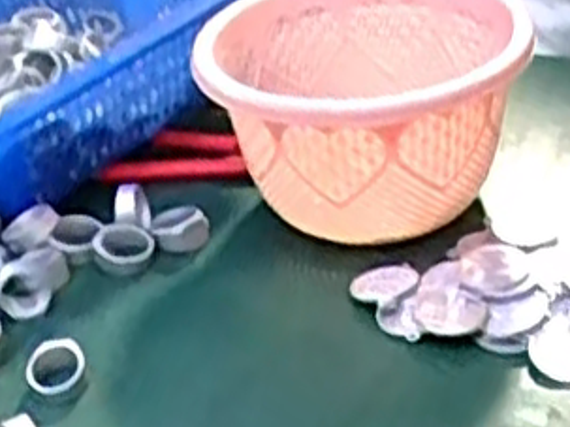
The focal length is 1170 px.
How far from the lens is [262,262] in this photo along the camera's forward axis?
52.6 centimetres

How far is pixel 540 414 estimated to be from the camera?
424 mm

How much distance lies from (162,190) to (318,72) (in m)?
0.10

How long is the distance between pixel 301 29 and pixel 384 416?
0.704 feet

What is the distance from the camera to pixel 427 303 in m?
0.47

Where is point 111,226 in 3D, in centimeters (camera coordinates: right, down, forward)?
(-7.9, 0.6, 53.9)

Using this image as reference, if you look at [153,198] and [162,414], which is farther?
[153,198]

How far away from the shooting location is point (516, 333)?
0.46 meters

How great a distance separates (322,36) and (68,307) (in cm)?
18.3

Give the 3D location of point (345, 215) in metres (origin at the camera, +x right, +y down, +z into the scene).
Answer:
(0.026, 0.001, 0.503)

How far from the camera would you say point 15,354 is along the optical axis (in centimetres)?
48.7

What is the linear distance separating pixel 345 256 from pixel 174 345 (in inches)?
3.42

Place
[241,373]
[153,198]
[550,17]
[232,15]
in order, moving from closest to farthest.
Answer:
[241,373] < [232,15] < [153,198] < [550,17]

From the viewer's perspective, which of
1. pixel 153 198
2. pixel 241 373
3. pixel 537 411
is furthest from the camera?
pixel 153 198

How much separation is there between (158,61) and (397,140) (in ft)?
0.49

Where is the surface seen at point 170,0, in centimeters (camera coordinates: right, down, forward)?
(-6.5, -12.1, 66.3)

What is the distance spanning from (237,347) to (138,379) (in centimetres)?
4.2

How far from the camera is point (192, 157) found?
588 millimetres

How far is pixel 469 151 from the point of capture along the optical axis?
49.0 cm

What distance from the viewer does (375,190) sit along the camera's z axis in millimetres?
490

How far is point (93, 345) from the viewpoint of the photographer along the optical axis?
1.589 ft

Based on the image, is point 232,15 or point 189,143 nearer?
point 232,15

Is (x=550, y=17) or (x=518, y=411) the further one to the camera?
(x=550, y=17)
